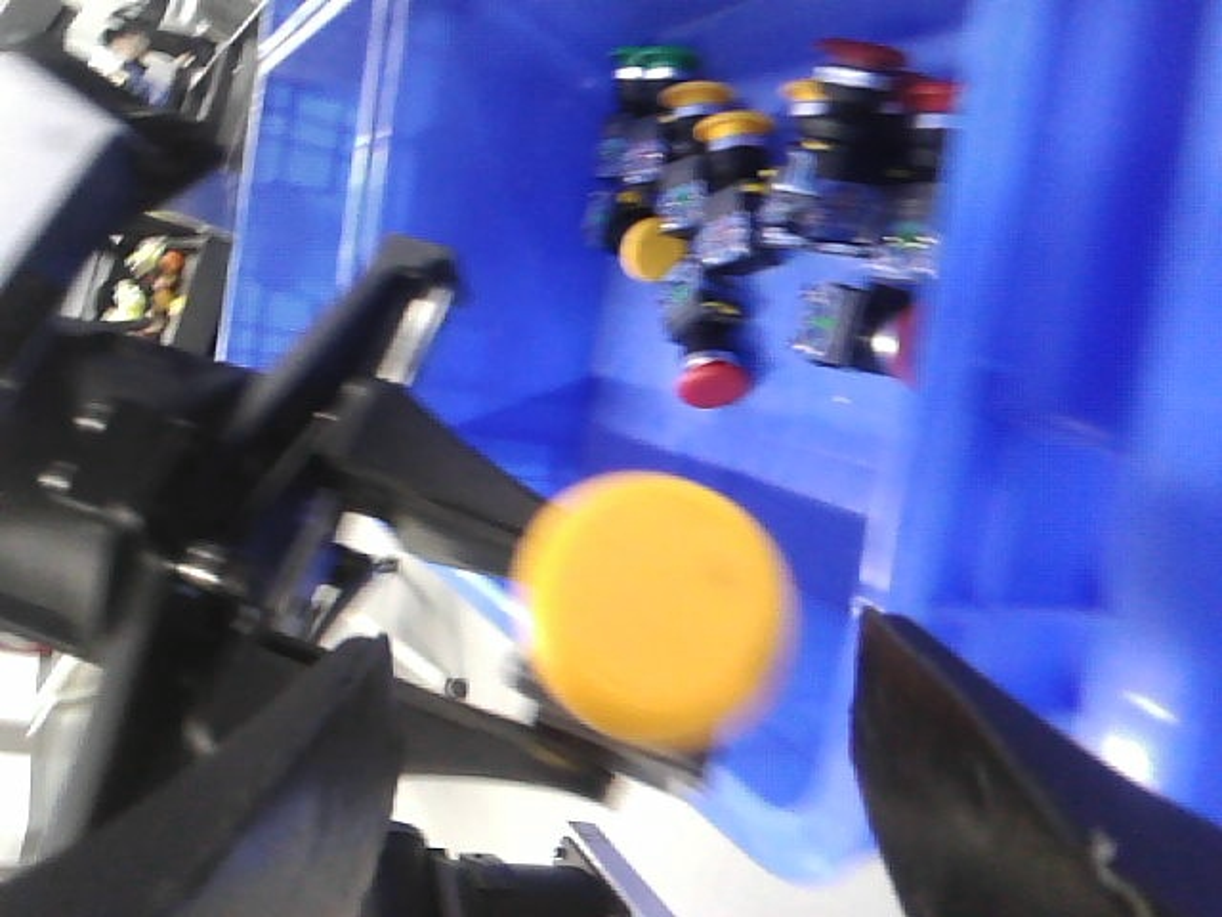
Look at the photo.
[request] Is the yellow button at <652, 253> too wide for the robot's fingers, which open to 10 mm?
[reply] Yes
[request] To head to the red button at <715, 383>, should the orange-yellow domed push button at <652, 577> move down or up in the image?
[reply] Up
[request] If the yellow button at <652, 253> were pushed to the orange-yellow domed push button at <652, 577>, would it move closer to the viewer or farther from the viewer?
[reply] Closer
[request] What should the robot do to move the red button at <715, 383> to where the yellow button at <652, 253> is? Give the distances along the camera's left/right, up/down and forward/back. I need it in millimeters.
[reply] Left by 29 mm, then up by 76 mm, then forward by 51 mm
